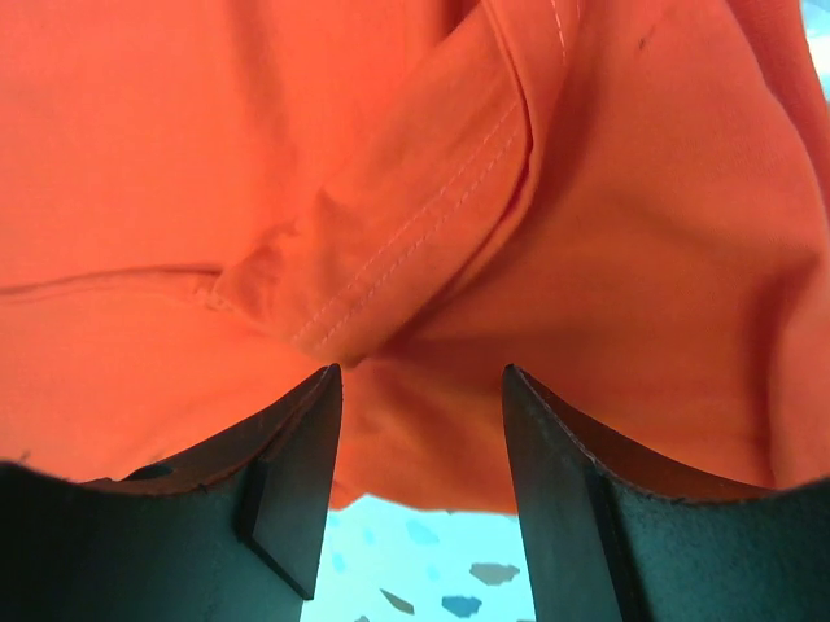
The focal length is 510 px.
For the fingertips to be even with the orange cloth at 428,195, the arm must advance 3.3 cm.
